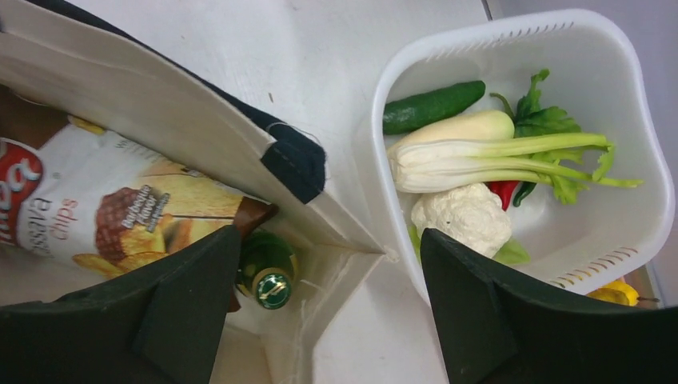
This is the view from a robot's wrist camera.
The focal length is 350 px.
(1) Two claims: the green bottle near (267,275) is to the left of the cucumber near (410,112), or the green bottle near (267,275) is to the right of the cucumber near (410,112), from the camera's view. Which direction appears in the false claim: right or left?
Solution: right
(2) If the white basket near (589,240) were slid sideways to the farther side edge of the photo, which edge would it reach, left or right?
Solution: left
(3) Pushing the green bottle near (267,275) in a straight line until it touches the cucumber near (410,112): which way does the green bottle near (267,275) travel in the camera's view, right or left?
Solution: right
